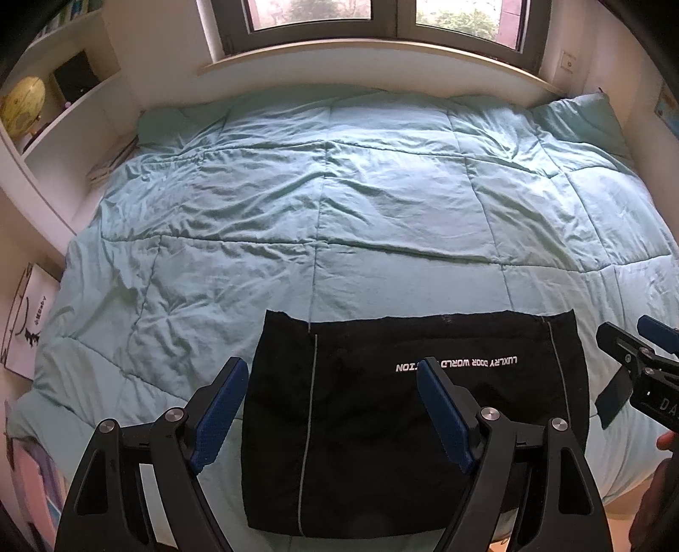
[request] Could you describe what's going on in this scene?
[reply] A piece of black fabric with white print is laid out on a light blue-green quilt in a small room. There is a window at the far end and white shelves on the left. Black gripper arms with blue pads reach in from the bottom, and another is partly visible on the right beside someone's fingers.
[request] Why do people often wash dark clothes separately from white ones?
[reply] Dye from dark clothes can run in the wash and stain the white ones.
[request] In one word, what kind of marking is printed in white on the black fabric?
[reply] Lettering
[request] In this picture, how far from the camera is the spot at 423,154 (cm)?
[reply] 61.1 cm
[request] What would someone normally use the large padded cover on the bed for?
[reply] It is normally used to keep a person warm while they sleep.
